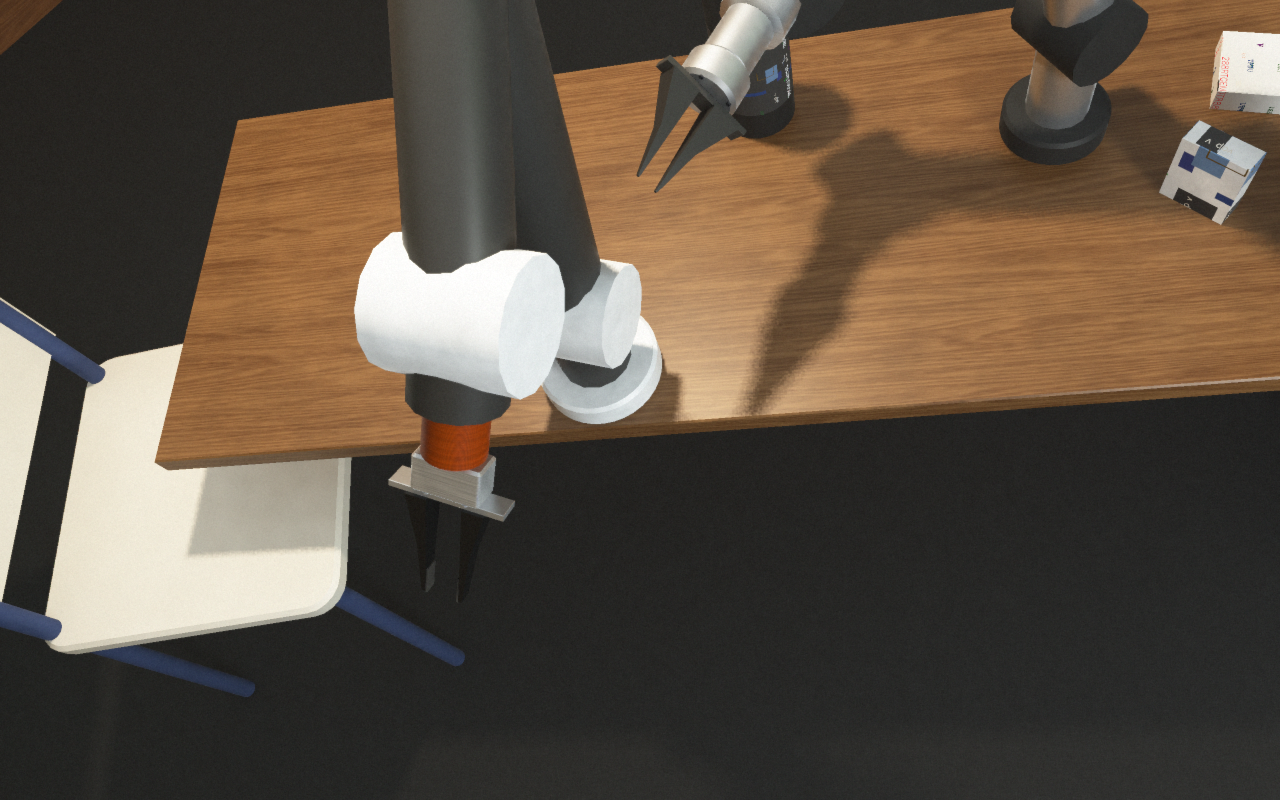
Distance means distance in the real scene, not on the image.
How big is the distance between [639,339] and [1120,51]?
0.554 metres

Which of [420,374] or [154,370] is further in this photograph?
[154,370]

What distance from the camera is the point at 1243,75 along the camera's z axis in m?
1.049

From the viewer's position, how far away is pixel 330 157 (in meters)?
1.314

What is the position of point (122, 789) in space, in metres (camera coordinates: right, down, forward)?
(-0.874, 0.658, 1.653)

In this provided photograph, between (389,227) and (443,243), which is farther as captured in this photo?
(389,227)

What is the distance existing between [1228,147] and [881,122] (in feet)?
1.186

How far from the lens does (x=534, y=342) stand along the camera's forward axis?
68.6 cm

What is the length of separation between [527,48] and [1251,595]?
1327 millimetres

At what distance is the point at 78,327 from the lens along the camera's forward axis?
2129 mm

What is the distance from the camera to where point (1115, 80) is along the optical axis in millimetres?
1113

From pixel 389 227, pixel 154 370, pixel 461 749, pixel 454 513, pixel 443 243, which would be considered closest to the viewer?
pixel 443 243

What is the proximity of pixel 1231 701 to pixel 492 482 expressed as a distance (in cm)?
117.8

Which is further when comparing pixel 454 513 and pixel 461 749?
pixel 454 513

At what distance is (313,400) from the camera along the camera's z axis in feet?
3.768

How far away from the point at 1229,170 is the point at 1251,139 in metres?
0.137

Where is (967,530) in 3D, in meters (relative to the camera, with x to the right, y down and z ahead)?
(0.519, 0.207, 1.552)

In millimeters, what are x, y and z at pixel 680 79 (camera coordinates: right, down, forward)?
(35, -276, 843)

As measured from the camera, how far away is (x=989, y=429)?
5.301 feet

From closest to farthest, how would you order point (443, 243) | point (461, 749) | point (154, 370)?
1. point (443, 243)
2. point (154, 370)
3. point (461, 749)

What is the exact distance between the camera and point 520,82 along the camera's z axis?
0.717 meters

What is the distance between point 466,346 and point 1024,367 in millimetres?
608

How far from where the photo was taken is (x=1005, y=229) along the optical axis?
3.476 ft
